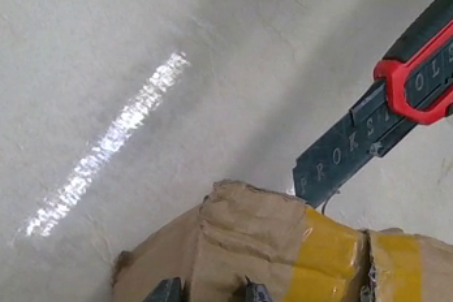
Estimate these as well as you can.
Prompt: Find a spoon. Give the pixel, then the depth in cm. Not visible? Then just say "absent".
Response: absent

